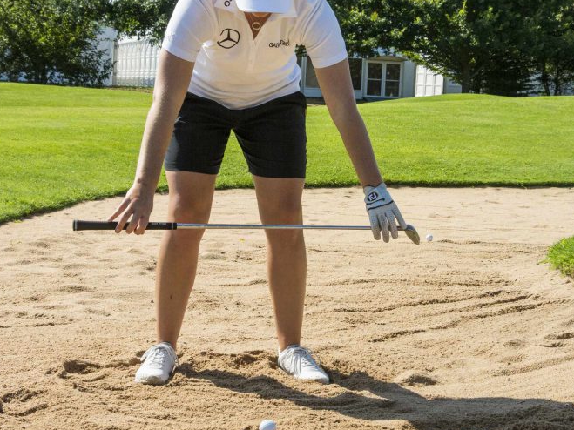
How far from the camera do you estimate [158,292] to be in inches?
150

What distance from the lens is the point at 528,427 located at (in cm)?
317

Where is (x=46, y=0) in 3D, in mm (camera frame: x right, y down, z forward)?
(-10131, -9048, 34610)

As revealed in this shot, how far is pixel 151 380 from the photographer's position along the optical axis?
3629 millimetres

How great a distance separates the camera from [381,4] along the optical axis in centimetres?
3327

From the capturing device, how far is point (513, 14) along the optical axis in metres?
31.7

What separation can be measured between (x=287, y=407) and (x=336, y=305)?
186 cm

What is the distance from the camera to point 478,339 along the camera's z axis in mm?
4576

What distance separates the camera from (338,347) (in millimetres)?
4395

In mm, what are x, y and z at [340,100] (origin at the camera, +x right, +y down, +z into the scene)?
(234, -505, 3621)

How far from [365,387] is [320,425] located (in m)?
0.60

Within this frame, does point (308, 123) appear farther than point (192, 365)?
Yes

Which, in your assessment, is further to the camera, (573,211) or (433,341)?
(573,211)

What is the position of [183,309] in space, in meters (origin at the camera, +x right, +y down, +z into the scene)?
(-0.49, 0.44, 3.86)

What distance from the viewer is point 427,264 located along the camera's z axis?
6.29 metres

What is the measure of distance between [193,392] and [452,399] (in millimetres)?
1139

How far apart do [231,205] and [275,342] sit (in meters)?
4.85

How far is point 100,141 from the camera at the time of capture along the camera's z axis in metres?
13.3

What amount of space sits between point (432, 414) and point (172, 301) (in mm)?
1284

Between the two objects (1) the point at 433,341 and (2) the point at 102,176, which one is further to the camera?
(2) the point at 102,176

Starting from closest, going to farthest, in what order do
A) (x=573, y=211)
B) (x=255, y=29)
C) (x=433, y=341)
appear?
(x=255, y=29)
(x=433, y=341)
(x=573, y=211)

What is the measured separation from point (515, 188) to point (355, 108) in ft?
26.5

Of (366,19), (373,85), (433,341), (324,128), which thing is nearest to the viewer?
(433,341)
